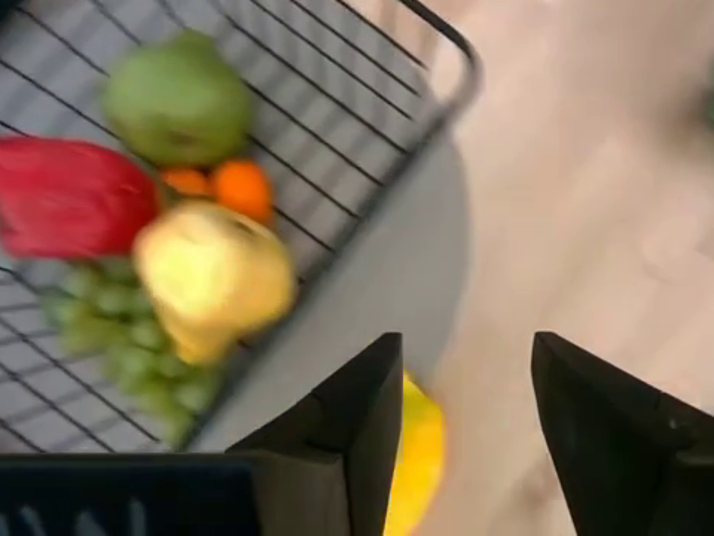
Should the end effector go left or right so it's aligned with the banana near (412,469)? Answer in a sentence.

With respect to the fingers, the banana near (412,469) is located on the left.

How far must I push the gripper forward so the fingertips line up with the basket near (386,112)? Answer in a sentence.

The approach depth from the fingertips to the basket near (386,112) is about 26.3 cm.

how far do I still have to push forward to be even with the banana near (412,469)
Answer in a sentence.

The fingertips would come level with the banana near (412,469) after a forward move of 14.3 cm.

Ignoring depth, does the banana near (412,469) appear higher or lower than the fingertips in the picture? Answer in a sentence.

The banana near (412,469) is lower in the picture.

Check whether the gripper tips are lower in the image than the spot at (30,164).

Yes.

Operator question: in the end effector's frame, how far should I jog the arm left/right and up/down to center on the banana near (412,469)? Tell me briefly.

You'd move 1.5 cm left and 16.2 cm down.

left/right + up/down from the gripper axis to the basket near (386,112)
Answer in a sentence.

It's 3.5 cm left and 4.6 cm up in the gripper's frame.

